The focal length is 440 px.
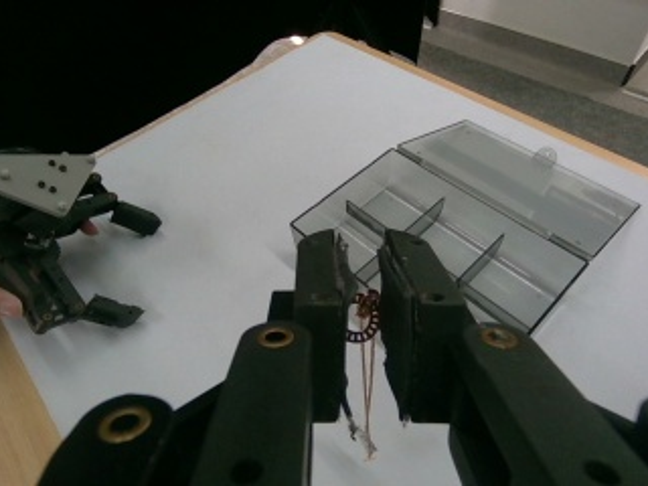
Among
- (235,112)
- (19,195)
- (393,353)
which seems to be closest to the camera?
(393,353)

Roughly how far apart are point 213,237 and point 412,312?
1.143 feet

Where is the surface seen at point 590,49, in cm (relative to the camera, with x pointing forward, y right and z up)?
(157.8, 96.0, 69.8)

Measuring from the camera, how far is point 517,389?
0.195 ft

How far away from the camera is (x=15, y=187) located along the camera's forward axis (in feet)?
0.883

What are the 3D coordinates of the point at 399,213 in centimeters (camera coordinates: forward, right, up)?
(40.2, 6.9, 2.7)

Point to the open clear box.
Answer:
[503, 217]

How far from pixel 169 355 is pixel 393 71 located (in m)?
0.426

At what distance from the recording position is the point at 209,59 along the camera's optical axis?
136.4cm

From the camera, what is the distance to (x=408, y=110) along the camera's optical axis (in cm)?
50.4

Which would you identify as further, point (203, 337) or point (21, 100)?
point (21, 100)

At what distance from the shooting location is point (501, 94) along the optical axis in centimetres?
159.2

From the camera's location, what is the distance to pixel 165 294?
14.62 inches

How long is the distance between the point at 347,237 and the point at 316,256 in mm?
295

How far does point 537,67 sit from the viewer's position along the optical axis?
5.485ft

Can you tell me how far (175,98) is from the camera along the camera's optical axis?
52.17 inches

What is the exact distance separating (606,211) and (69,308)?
444mm

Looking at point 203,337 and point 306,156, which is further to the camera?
point 306,156
